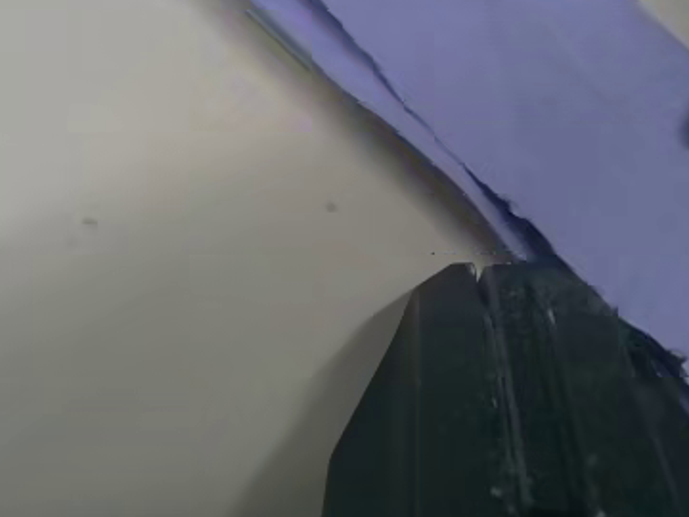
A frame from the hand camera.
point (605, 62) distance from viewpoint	12 centimetres
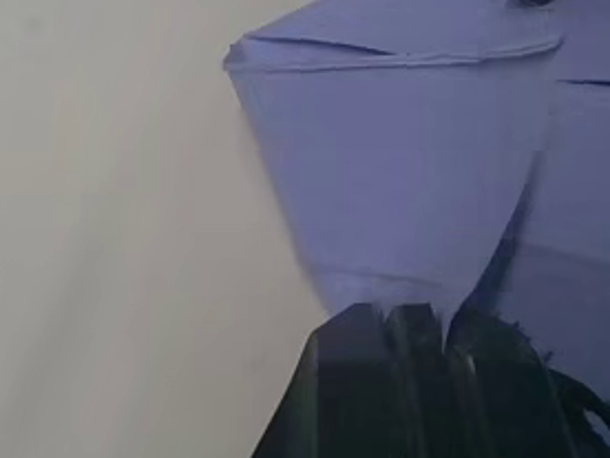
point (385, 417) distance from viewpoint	7 centimetres
